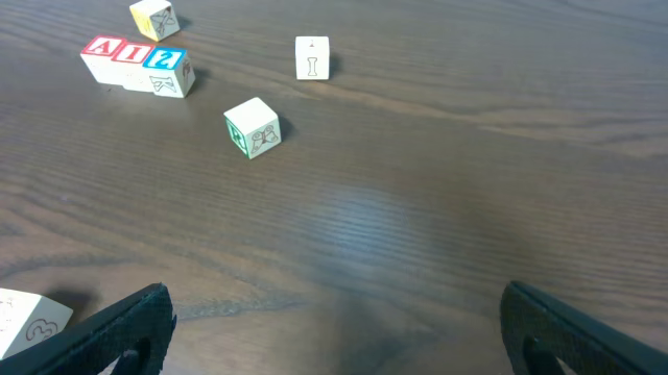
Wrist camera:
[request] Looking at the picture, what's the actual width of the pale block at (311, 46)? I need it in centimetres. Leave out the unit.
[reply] 3
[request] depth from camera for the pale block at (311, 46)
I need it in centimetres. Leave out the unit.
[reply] 30
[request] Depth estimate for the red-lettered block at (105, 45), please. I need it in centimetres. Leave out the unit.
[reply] 30
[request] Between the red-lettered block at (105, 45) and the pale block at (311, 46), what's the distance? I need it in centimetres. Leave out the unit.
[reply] 18
